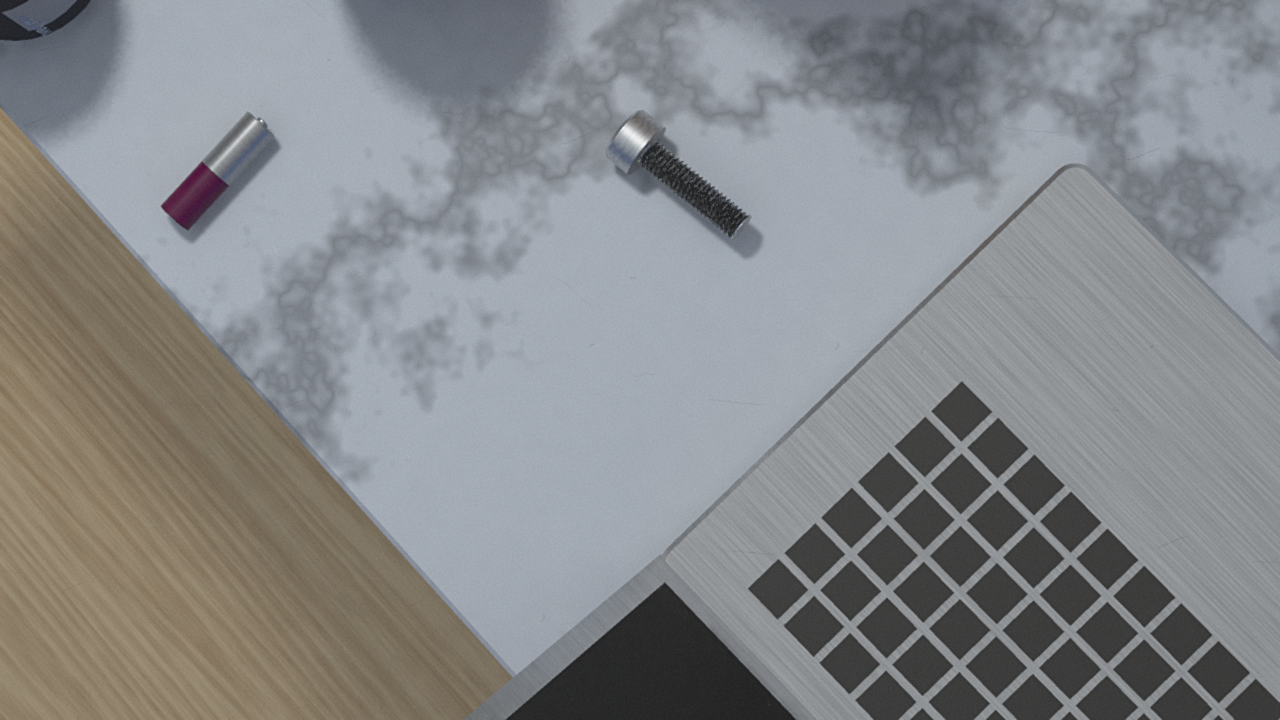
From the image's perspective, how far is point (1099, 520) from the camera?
891 mm

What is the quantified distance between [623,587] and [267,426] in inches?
32.42

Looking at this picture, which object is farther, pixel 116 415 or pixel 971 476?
pixel 116 415

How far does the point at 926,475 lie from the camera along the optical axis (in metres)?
0.897

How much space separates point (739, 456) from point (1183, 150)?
0.668 feet

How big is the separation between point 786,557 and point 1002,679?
0.091m

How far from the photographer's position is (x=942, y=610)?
2.931 feet

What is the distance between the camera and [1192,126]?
35.98 inches

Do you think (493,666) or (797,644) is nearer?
(797,644)

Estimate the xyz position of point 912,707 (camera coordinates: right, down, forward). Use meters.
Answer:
(0.100, 0.128, 0.891)

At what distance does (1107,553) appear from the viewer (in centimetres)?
89.0

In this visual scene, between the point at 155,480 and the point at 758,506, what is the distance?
2.794 feet

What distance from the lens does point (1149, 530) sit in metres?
0.890

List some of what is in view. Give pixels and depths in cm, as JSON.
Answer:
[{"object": "battery", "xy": [217, 170], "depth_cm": 92.6}]

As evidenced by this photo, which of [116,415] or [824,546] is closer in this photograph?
[824,546]

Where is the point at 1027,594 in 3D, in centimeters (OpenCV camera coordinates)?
(14.3, 8.6, 89.1)

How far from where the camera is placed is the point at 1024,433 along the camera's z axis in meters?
0.897

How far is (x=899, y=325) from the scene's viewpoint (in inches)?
35.63
